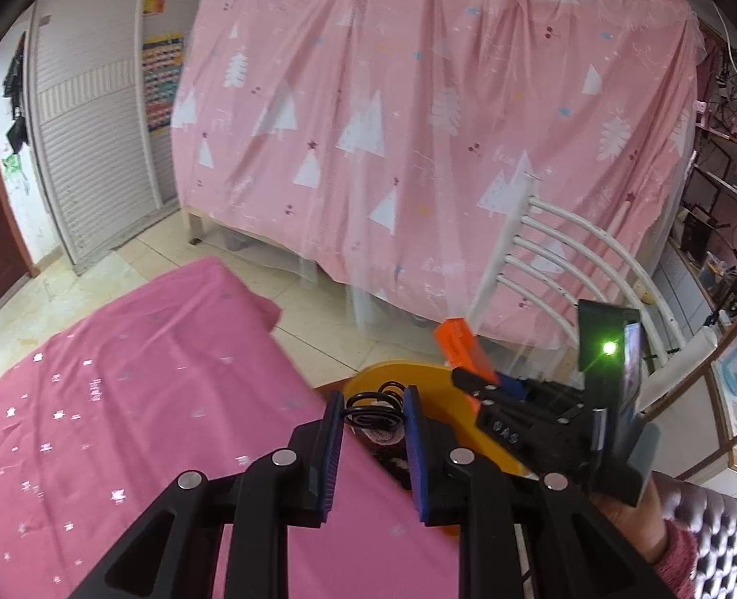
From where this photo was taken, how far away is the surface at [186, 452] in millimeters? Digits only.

162

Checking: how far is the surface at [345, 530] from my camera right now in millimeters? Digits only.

142

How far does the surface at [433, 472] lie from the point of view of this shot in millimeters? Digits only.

72

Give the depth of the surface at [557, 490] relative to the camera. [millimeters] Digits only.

55

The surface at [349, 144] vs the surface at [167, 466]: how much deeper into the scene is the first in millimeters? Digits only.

791

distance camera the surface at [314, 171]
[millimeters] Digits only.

1036

